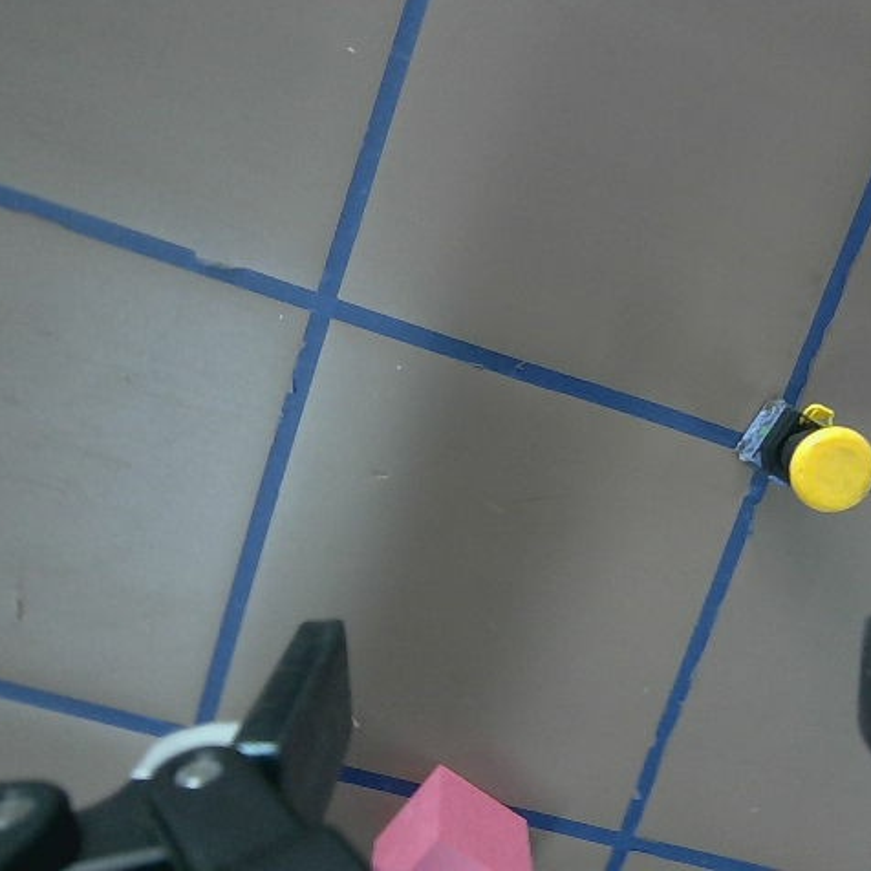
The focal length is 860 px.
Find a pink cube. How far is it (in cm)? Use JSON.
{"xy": [451, 826], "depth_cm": 42.1}
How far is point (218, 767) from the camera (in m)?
0.099
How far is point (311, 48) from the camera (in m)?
0.388
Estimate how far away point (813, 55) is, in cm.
40.8
